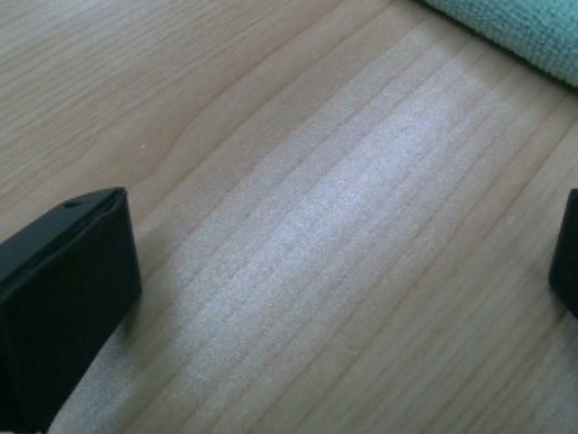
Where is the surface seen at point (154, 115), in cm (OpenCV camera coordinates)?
(-3.6, -2.7, 11.5)

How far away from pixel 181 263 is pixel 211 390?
0.03m

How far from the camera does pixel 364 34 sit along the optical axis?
12.2cm

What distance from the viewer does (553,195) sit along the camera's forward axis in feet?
0.33

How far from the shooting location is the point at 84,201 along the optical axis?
0.08 m

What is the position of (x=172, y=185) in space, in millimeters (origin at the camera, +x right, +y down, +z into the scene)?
(-29, -8, 107)

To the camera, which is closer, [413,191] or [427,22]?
[413,191]

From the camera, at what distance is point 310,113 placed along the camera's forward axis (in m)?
0.11

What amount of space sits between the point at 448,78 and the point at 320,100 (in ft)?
0.12

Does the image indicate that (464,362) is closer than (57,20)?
Yes

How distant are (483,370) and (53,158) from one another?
0.376 feet

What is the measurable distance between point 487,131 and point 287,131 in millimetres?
53

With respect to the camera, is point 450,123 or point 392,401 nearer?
point 392,401

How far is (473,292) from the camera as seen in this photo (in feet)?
0.31

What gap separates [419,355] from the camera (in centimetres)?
8.9

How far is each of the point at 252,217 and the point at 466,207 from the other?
0.05 metres

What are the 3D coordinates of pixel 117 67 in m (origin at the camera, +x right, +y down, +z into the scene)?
(-0.048, -0.043, 0.121)

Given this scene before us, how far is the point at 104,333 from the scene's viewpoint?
2.97 inches

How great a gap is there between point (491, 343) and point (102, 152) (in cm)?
10.4

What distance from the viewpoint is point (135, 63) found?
122mm

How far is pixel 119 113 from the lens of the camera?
11.5 cm
